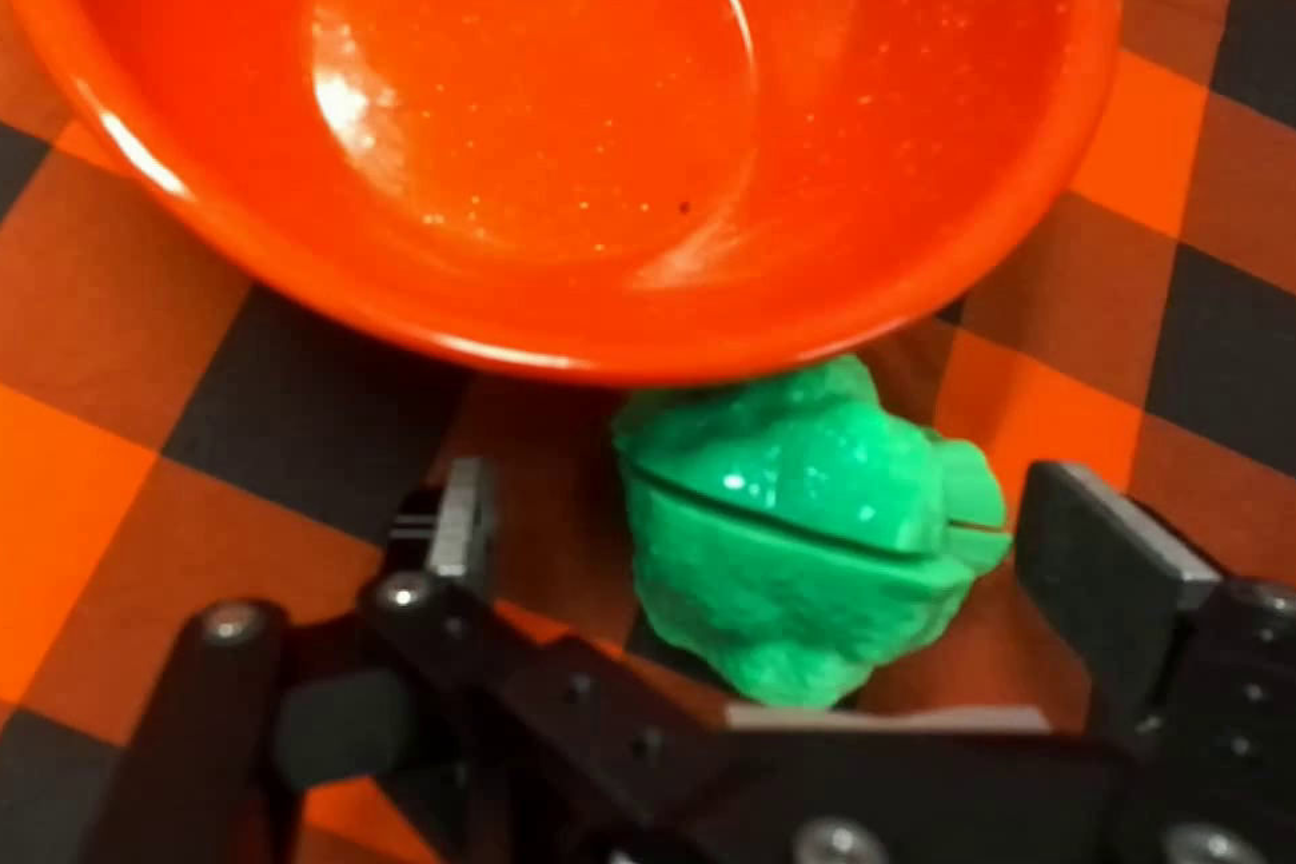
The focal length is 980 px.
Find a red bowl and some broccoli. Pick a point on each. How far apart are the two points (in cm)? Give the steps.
Red bowl: at (542, 104), depth ≈ 18.6 cm
Broccoli: at (797, 544), depth ≈ 12.4 cm
Gap across the image ≈ 8.1 cm
Depth gap = 18.6 - 12.4 = 6.2 cm
Total distance = √(gap across the image² + depth gap²) = √(8.1² + 6.2²) = 10.2 cm
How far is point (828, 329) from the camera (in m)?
0.124
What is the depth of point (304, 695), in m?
0.107
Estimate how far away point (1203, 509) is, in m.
0.188
